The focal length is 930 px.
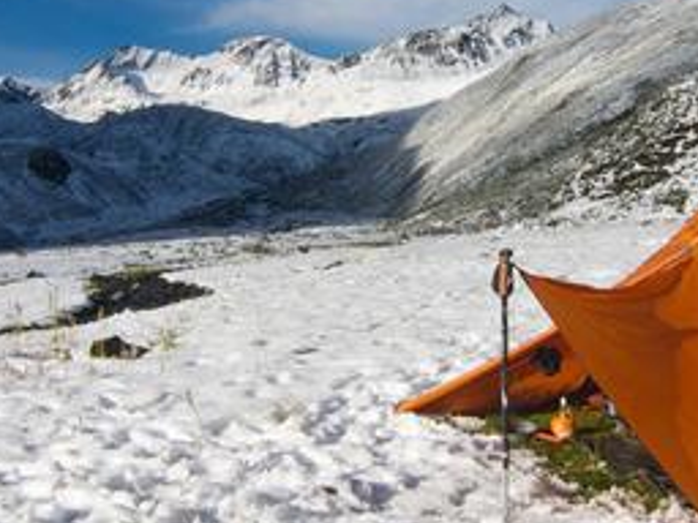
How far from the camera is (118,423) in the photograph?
29.9 feet

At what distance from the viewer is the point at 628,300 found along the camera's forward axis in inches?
272

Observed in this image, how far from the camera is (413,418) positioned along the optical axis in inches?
355

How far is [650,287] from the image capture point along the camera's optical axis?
275 inches

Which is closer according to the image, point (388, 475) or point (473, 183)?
point (388, 475)

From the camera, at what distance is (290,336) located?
1326 cm

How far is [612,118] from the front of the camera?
174 feet

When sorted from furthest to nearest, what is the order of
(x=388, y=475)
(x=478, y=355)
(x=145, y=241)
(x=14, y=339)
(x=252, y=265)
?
(x=145, y=241)
(x=252, y=265)
(x=14, y=339)
(x=478, y=355)
(x=388, y=475)

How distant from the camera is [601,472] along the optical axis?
24.0ft

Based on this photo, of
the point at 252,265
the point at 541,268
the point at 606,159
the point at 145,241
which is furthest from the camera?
the point at 145,241

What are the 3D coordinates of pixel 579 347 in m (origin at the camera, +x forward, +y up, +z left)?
(6.40, -0.59, -1.61)

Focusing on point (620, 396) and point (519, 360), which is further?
point (519, 360)

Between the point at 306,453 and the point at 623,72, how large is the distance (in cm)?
6092

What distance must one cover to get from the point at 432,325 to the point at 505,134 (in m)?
57.2

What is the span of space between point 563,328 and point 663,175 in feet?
107

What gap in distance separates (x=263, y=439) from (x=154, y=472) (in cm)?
114

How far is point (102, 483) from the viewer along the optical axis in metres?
7.41

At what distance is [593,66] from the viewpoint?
2851 inches

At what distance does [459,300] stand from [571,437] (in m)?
7.83

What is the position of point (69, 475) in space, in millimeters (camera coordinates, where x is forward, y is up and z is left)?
(7638, -1663, 2172)

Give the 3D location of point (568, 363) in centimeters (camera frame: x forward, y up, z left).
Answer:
(902, -99, -216)

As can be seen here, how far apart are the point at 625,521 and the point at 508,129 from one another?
65.6 meters

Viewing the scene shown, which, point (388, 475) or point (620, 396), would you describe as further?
point (388, 475)
